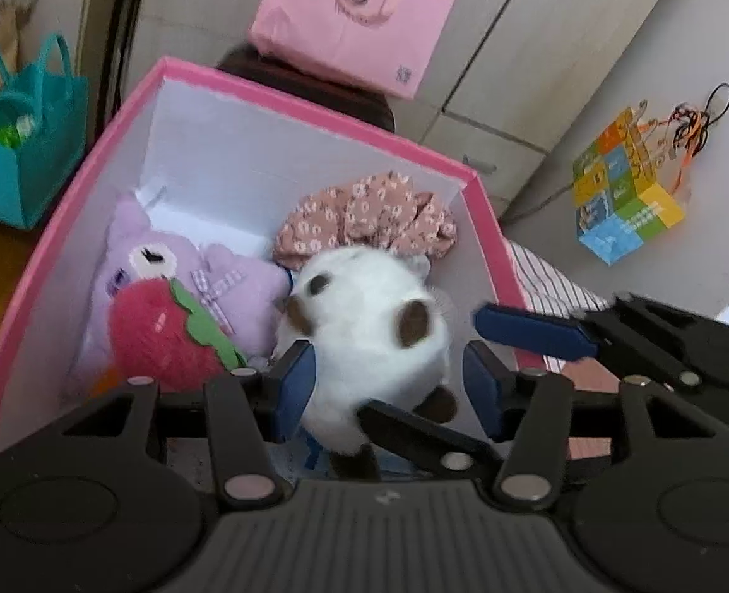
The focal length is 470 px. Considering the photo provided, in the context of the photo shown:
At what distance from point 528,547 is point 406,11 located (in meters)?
0.846

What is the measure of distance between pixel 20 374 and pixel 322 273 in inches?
4.53

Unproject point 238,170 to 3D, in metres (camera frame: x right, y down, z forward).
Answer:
(-0.078, -0.076, 0.274)

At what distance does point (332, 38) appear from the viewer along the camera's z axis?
0.711m

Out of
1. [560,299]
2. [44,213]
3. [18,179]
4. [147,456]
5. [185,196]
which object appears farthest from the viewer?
[44,213]

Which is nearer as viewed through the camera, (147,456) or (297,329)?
(147,456)

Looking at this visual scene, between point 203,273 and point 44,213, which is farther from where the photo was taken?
point 44,213

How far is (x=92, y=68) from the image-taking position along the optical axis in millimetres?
944

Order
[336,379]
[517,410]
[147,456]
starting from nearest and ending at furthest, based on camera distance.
[147,456], [517,410], [336,379]

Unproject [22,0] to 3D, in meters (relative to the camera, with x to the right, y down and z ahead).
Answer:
(-0.782, -0.619, 0.678)

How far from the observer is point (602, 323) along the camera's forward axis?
0.567ft

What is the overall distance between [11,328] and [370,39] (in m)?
0.770

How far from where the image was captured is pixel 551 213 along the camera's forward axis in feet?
3.722

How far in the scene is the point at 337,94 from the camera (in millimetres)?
786

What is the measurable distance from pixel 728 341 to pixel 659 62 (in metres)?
1.029

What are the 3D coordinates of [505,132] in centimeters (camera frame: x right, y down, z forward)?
(35.0, -40.2, 108.3)

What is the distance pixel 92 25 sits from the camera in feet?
2.764

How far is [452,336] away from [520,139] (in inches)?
39.17

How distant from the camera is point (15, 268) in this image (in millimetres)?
837

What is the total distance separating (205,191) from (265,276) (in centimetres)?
9.4

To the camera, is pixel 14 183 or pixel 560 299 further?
pixel 14 183

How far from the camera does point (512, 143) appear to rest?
43.73 inches

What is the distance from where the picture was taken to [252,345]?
8.66 inches
